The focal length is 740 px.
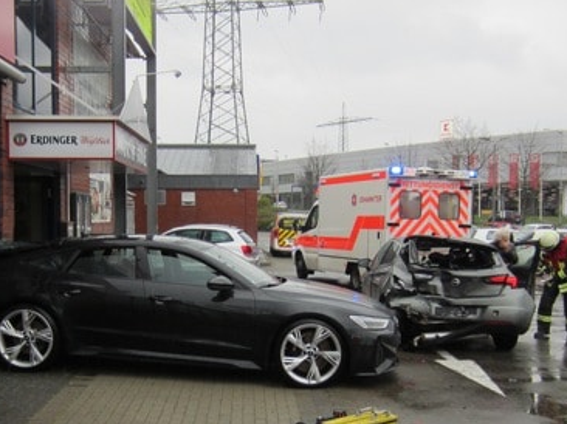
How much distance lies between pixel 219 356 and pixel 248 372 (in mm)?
720

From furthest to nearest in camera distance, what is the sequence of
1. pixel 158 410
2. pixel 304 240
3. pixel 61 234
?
pixel 304 240 > pixel 61 234 > pixel 158 410

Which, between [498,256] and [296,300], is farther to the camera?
[498,256]

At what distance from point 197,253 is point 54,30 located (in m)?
6.20

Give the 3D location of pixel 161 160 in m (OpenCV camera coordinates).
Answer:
(-5.99, -2.51, 36.52)

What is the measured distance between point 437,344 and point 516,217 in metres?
45.6

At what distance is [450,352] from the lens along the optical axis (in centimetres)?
990

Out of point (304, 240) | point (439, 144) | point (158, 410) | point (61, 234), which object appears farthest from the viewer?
point (439, 144)

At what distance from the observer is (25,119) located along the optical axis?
8549 millimetres

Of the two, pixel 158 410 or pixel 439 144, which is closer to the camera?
pixel 158 410

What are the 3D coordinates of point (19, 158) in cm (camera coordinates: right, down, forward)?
(-306, -61, 855)

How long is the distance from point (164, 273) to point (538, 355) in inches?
208

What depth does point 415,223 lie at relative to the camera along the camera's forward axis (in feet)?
52.7

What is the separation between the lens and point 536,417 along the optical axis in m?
6.55

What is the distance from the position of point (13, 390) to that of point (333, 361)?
3.09 meters

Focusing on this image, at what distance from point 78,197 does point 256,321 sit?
21.0 ft

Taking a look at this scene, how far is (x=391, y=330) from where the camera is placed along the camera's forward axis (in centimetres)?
750

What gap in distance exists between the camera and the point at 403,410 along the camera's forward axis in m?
6.66

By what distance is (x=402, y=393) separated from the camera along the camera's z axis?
7329 millimetres

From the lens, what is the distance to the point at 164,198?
3351cm

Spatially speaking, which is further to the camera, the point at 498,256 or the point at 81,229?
the point at 81,229

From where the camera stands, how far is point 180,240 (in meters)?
7.98

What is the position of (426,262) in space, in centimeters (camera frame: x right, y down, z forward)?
(199, 71, 1035)
